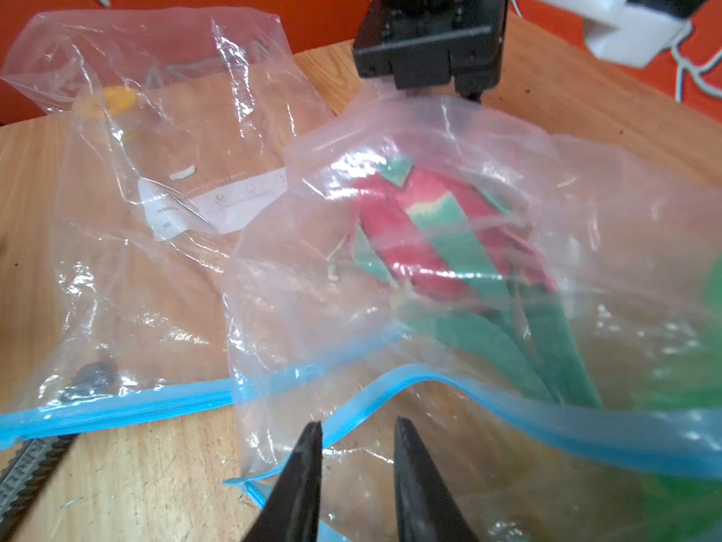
What's the depth to the point at (197,390)? Use millimetres. Tell me briefly. -> Approximately 179 mm.
Length of the straight line joining the point at (693,189) and the point at (14,231)? Use millimetres. Answer in a sentence. -> They're about 585 mm apart.
When you look at this photo, can you tell me which of the two, the point at (253,501) or the point at (14,231), is positioned farther away from the camera that took it? Answer in a sentence. -> It's the point at (14,231).
Are the camera and the point at (646,164) separated by more than 130 mm? Reply YES or NO. -> YES
Tell me the distance from the camera to the point at (214,303). Use millimetres. Tell me briefly. -> Maybe 216 mm.
